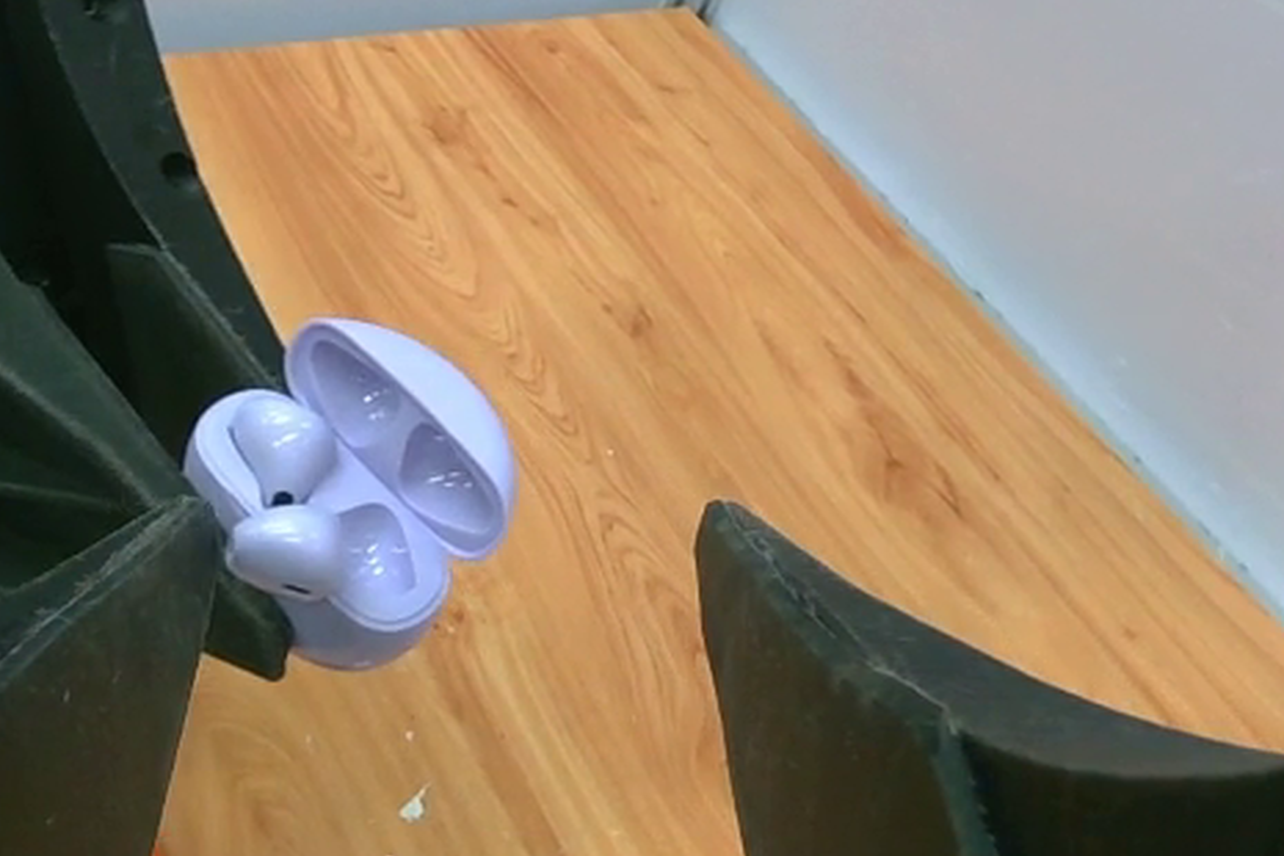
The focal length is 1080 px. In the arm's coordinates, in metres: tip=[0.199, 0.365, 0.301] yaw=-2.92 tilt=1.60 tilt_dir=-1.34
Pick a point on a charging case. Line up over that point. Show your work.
Charging case: at (418, 490)
Spot straight below the gripper: (425, 601)
Error right in the image ≈ -0.003 m
Error up in the image ≈ 0.018 m
Image right, in the arm's axes = (cos(yaw), sin(yaw)) = (cos(-2.92), sin(-2.92)) = (-0.976, -0.220)
Image up, in the arm's axes = (-sin(yaw), cos(yaw)) = (0.220, -0.976)
Move = error right · image right + error up · image up = -0.003 · (-0.976, -0.220) + 0.018 · (0.220, -0.976) = (0.007, -0.017) m
New position = tip + move = (0.199, 0.365) + (0.007, -0.017) = (0.206, 0.348) m
Distance to move = √(0.007² + (-0.017)²) = 0.018 m
Lined up before moving (within 0.02 m)? 0.018 < 0.02, so yes
